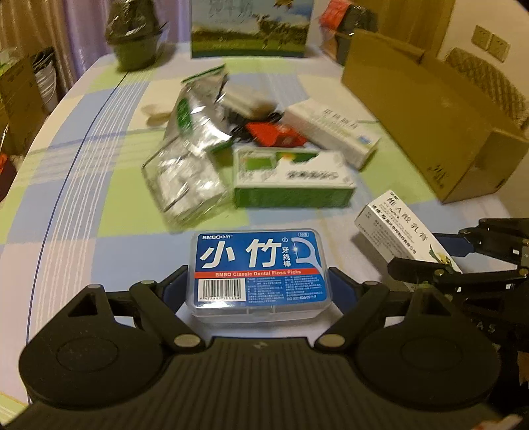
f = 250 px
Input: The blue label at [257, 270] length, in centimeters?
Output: 7.3 cm
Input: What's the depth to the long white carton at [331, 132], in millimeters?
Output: 278 mm
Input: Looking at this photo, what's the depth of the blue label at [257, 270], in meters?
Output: 0.136 m
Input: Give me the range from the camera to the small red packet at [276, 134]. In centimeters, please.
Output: 27.1 cm
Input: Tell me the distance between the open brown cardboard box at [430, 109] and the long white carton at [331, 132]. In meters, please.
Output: 0.147 m
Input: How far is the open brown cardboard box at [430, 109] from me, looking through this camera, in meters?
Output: 0.248 m
